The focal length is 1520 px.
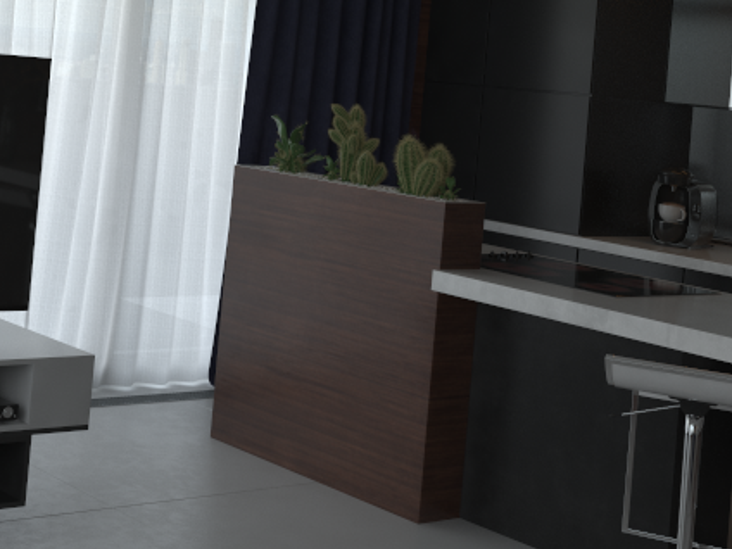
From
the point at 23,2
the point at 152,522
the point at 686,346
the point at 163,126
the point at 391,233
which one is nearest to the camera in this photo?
the point at 686,346

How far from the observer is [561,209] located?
631cm

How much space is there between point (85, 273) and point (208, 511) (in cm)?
155

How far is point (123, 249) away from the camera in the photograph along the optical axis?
604cm

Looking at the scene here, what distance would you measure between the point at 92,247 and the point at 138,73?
0.71m

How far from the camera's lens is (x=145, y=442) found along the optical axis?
5.35 meters

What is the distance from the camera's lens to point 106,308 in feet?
19.6

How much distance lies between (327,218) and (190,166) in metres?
1.33

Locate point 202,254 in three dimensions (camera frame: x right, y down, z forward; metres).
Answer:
(-0.67, -0.08, 6.28)

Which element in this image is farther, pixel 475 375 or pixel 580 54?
pixel 580 54

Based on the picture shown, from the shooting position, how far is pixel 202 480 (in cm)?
497

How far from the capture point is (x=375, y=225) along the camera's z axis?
4895 mm

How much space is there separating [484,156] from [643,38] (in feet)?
2.71

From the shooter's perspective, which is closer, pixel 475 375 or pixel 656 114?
pixel 475 375

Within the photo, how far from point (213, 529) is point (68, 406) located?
625 millimetres

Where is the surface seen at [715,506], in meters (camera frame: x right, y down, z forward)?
(0.95, 0.62, 4.49)

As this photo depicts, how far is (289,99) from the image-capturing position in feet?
20.9

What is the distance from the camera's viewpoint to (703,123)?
6608 millimetres

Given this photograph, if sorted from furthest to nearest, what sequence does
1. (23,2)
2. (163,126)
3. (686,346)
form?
(163,126)
(23,2)
(686,346)

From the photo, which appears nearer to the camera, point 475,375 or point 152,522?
point 152,522

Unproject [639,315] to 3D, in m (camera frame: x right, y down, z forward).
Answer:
(0.71, 0.10, 4.18)

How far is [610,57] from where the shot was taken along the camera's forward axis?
245 inches

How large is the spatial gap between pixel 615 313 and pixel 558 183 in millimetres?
2176
